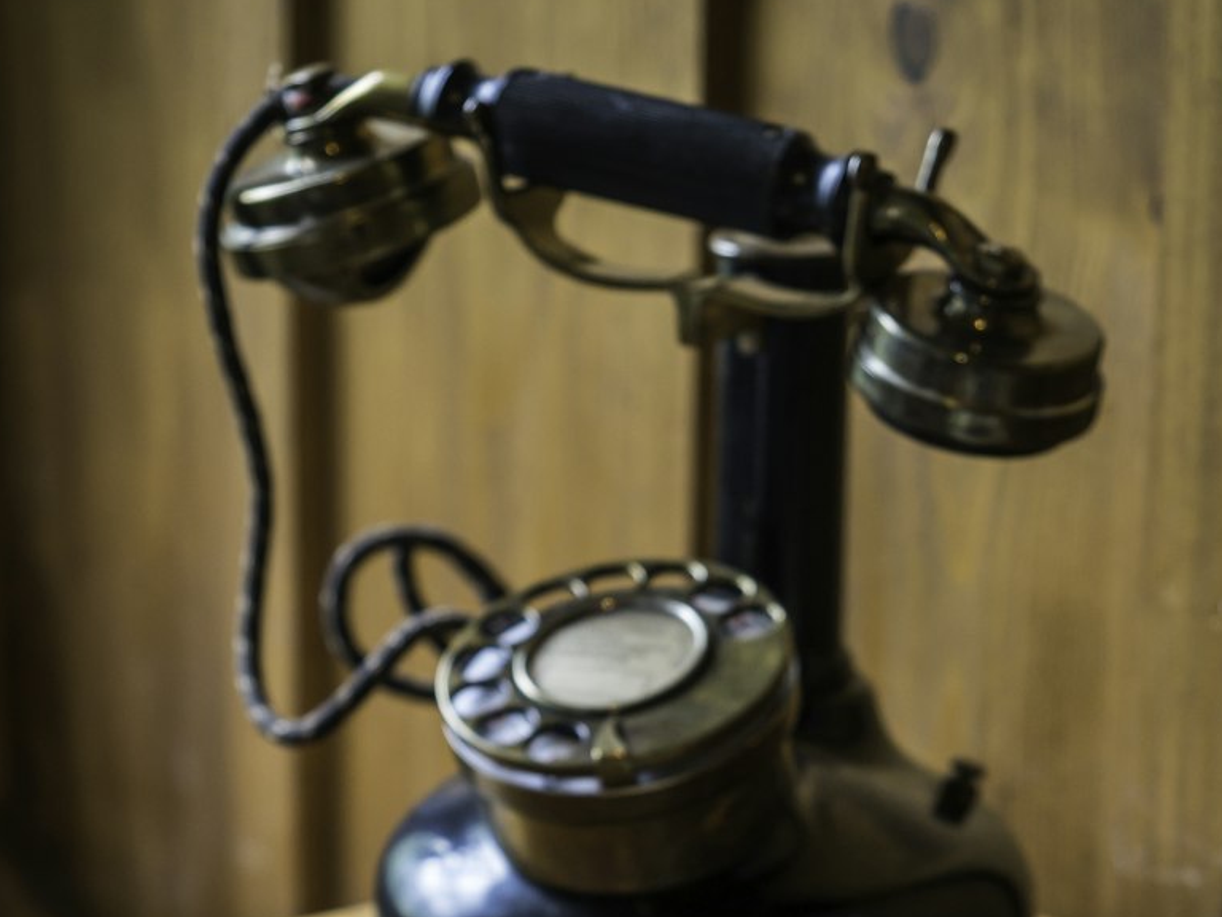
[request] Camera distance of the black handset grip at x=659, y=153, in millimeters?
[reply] 1017
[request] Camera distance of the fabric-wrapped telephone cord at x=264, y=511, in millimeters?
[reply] 1116
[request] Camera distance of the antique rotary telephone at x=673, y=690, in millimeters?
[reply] 1036
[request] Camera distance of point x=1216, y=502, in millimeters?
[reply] 1143
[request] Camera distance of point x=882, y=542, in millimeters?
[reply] 1263
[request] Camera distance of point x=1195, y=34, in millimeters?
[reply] 1111
